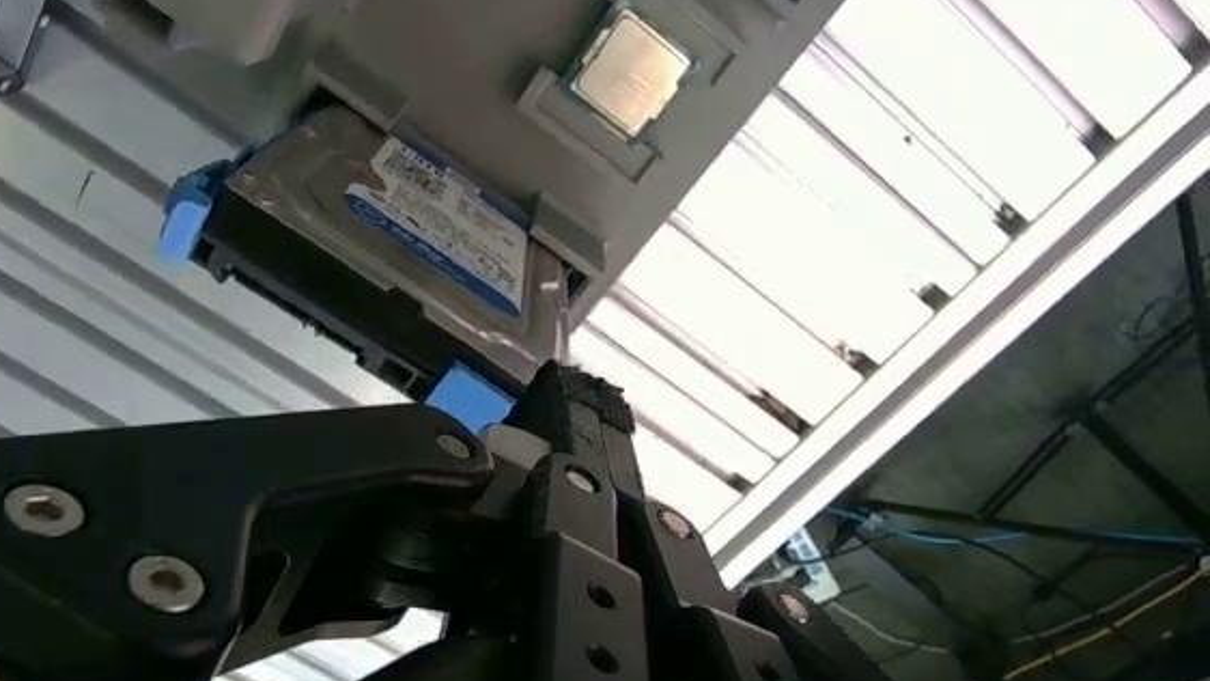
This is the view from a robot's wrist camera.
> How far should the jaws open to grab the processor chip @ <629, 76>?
About 3.4 cm.
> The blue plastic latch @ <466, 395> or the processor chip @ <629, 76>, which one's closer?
The blue plastic latch.
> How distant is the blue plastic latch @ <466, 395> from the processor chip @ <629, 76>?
About 15.8 cm.
